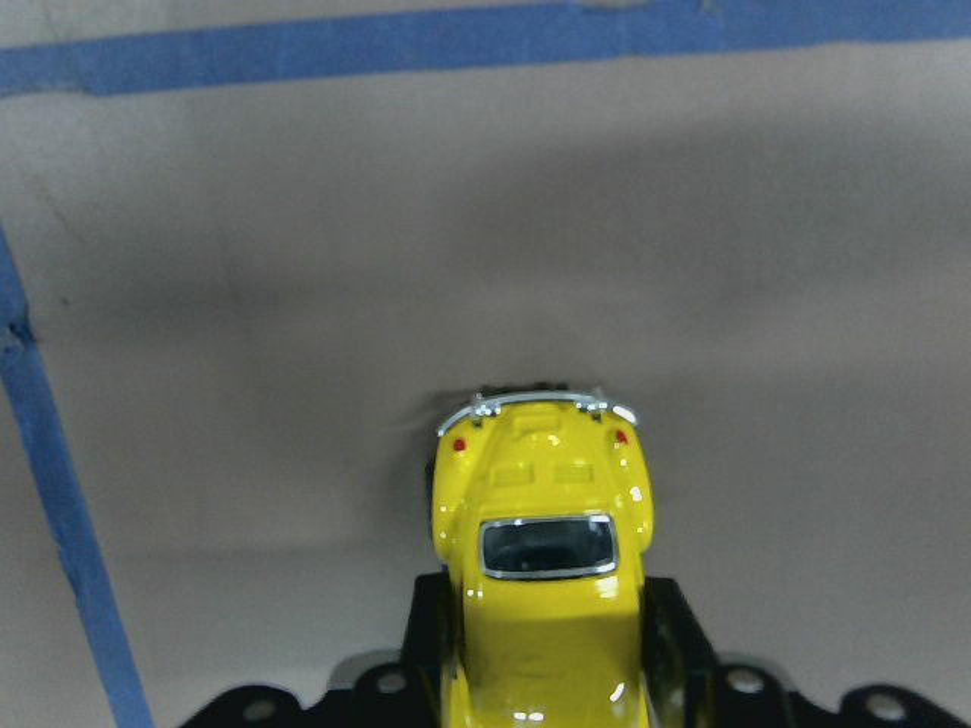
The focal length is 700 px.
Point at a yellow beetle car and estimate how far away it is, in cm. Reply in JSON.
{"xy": [540, 486], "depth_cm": 13.6}
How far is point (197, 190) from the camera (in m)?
0.139
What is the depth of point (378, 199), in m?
0.139
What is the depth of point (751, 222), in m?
0.140
